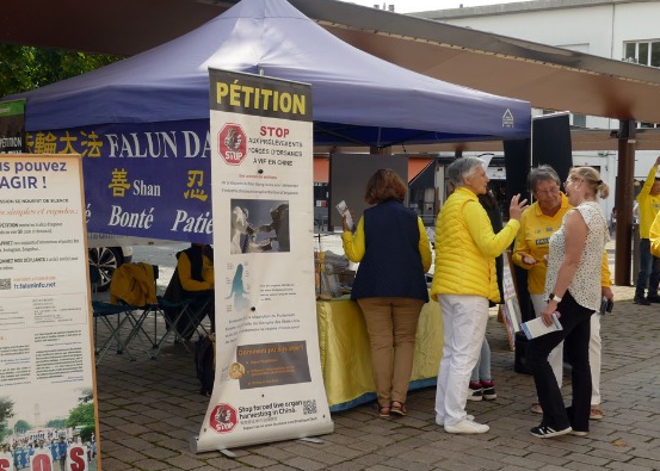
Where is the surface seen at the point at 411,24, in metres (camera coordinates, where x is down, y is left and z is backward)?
(-2.04, -0.78, -8.73)

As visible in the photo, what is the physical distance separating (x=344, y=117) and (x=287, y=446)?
2147 mm

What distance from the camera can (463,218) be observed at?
5.93 meters

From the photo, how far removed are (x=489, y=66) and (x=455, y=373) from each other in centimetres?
537

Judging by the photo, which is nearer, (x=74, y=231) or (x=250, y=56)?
(x=74, y=231)

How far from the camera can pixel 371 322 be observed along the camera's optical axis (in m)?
6.25

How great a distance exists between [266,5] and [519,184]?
2.72 m

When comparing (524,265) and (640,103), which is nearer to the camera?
(524,265)

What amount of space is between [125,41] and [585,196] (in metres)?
4.77

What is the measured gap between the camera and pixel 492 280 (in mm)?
5975

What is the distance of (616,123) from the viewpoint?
35.9 metres

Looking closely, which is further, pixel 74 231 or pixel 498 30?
pixel 498 30

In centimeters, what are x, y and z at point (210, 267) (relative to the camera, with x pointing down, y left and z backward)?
(28, 103, -787)

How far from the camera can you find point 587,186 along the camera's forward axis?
5.94m

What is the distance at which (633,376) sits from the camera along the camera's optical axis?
7886 millimetres

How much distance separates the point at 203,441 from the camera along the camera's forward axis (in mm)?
5389

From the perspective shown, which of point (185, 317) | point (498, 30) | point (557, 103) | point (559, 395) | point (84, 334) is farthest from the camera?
point (498, 30)

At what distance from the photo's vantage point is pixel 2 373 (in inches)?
186

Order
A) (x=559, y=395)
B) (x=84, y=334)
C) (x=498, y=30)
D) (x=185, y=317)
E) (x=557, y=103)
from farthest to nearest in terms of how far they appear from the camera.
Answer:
(x=498, y=30) > (x=557, y=103) > (x=185, y=317) > (x=559, y=395) > (x=84, y=334)

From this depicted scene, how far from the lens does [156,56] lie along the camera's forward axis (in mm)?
6674

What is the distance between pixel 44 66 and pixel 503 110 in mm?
9967

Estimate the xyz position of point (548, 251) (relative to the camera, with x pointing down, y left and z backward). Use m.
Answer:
(0.11, -1.55, -6.47)

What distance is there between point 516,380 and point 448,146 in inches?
410
